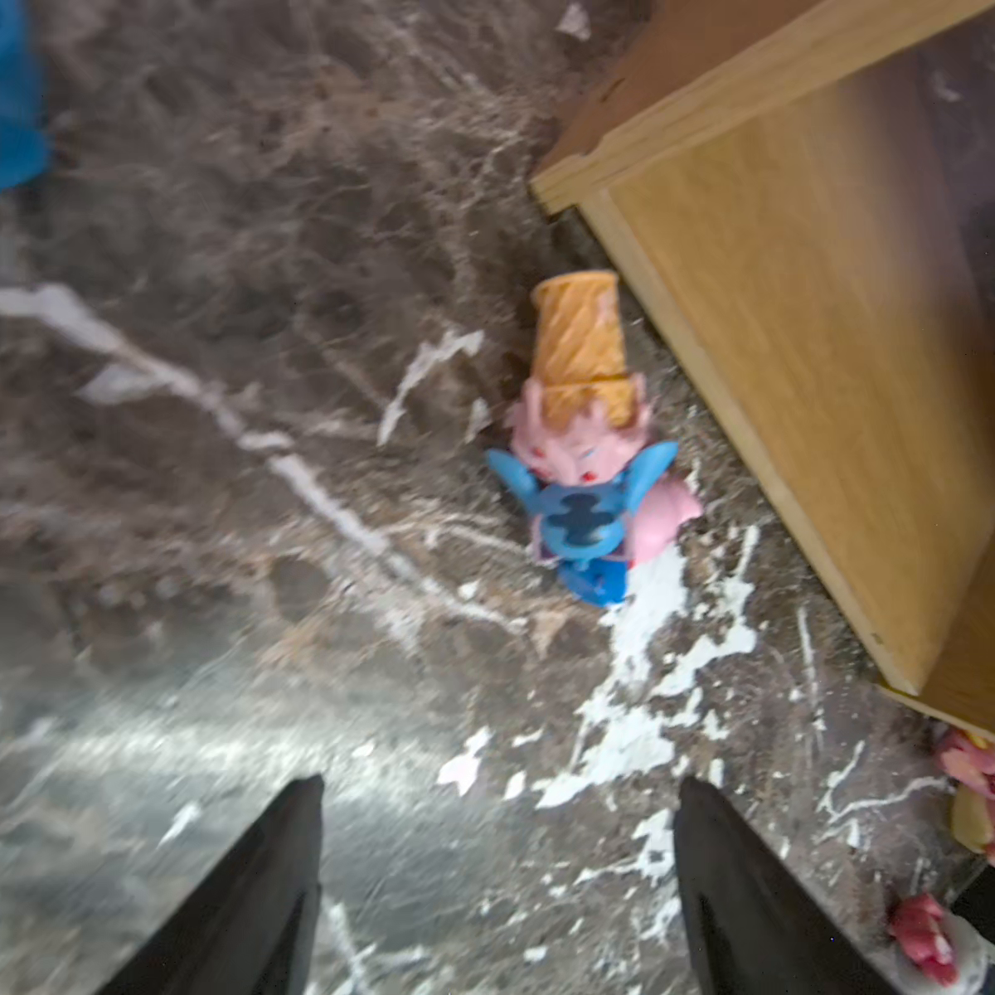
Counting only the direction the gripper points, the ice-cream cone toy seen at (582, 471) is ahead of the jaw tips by 76 mm.
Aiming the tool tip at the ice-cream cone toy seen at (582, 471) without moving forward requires 22 mm right and 25 mm up.
